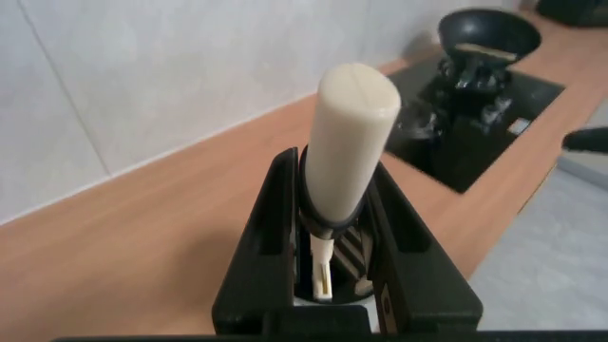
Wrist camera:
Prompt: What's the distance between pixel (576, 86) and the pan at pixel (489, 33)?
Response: 34.6 centimeters

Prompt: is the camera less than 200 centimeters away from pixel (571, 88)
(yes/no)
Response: yes

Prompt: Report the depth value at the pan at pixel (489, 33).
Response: 103.0 centimeters

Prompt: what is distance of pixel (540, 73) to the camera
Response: 108.0 centimeters

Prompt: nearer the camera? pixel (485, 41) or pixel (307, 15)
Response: pixel (307, 15)

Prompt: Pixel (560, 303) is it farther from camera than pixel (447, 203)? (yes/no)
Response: yes

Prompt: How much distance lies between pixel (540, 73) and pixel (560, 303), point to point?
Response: 101.0 centimeters

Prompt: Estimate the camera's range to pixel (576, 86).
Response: 103.3 centimeters

